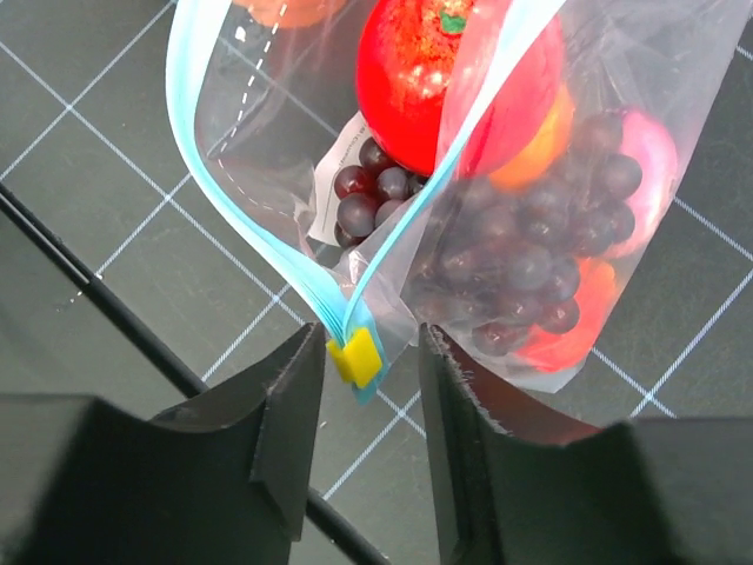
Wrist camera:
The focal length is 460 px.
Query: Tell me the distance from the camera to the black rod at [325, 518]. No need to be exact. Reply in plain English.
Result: 11 in from the camera.
